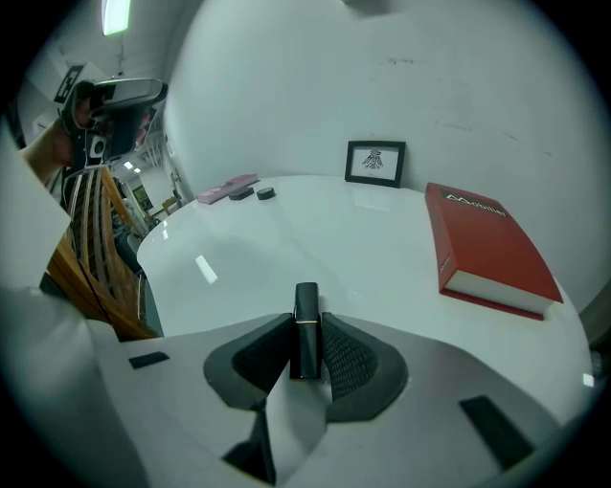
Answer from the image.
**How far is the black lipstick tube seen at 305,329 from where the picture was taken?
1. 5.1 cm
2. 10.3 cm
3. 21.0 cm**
2

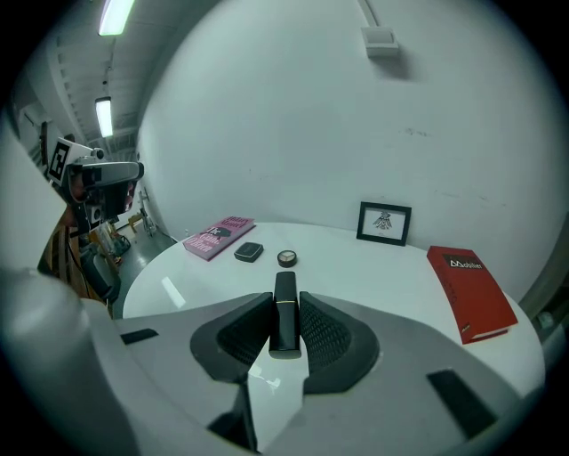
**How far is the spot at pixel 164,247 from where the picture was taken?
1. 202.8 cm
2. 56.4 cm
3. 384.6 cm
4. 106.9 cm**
1

